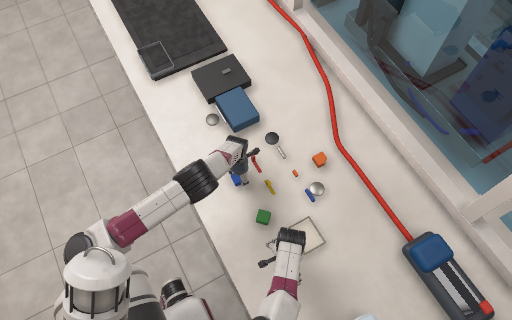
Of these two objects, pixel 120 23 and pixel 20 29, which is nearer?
pixel 120 23

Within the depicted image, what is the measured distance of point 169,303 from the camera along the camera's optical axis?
1631mm

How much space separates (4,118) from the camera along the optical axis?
263.2 cm

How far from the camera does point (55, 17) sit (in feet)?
10.024

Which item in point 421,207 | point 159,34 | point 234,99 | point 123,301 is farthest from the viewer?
point 159,34

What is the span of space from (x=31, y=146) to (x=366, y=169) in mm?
2137

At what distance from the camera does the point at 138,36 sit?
6.253 feet

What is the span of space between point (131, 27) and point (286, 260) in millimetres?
1514

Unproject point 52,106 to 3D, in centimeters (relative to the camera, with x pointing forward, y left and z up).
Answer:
(267.4, 140.0, 36.8)

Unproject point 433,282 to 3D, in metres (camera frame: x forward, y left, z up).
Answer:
(1.345, -0.614, -0.424)

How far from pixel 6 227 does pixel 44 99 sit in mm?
916

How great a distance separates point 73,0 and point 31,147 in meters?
1.353

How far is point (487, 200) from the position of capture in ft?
4.226

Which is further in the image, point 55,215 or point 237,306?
point 55,215

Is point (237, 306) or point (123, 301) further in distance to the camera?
point (237, 306)

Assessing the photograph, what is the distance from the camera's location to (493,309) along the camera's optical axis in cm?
128.9

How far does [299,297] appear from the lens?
137.6 centimetres

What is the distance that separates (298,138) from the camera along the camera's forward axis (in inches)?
65.69

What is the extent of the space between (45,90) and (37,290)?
137.9 centimetres

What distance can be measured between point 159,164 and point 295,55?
113.0 centimetres

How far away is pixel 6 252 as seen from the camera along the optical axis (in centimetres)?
222.1

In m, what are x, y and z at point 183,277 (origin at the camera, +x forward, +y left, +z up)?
(2.150, 0.401, -0.650)

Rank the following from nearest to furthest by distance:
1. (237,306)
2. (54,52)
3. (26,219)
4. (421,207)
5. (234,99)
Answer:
(421,207)
(234,99)
(237,306)
(26,219)
(54,52)
